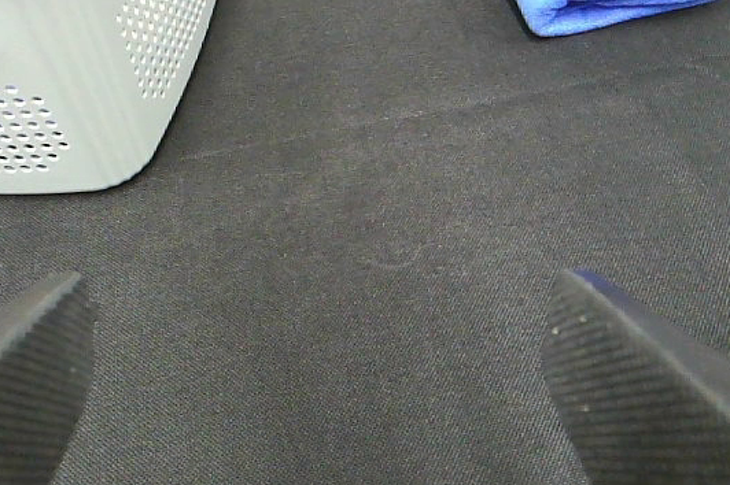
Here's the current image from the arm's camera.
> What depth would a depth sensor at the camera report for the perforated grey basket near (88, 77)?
0.350 m
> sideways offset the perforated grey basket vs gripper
left by 0.115 m
